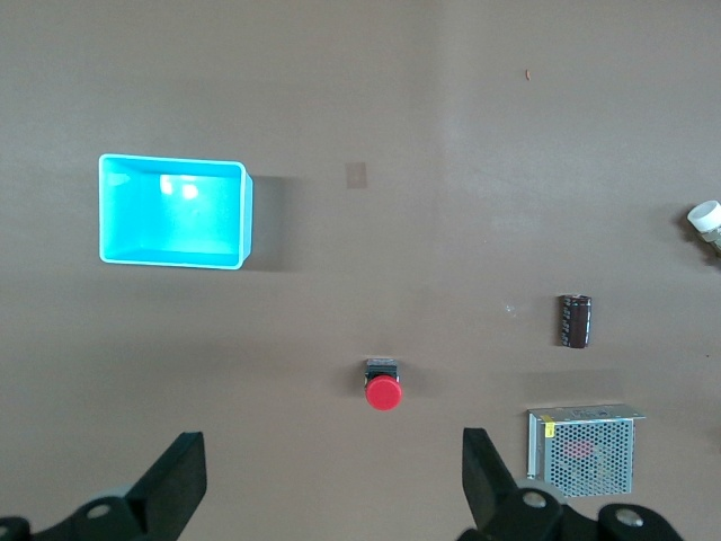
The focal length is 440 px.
<question>Taking image rows numbered from the top, is the row of the red button located at (384, 393) minus the row of the cap located at (704, 214) positive or negative?</question>
<answer>positive</answer>
<question>If the red button located at (384, 393) were mistakenly moved to exactly where the cap located at (704, 214) is, would it shift to the right or left?</question>
<answer>right</answer>
<question>When shrinking the frame from the left edge only, which survives the crop longest, the red button located at (384, 393) or the cap located at (704, 214)?</question>
<answer>the cap</answer>
<question>With a gradient filter shading the lower part of the frame, which of the cap located at (704, 214) or the red button located at (384, 393) receives heavier shading?</question>
<answer>the red button</answer>
